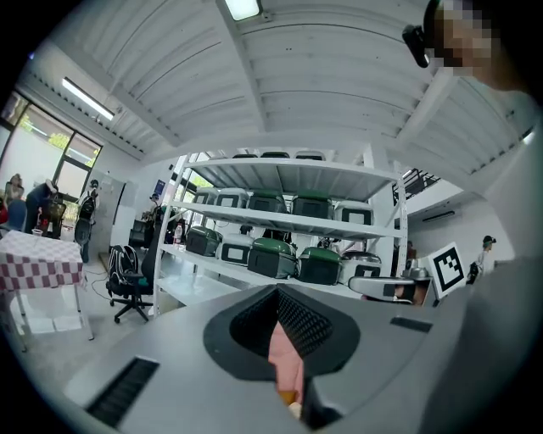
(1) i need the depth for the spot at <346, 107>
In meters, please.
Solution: 1.148 meters
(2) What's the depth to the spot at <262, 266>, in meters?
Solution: 0.858 meters
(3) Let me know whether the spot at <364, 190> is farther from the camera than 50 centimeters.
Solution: yes
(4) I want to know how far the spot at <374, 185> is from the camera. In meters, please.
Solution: 0.927 meters
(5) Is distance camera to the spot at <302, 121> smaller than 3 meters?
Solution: yes
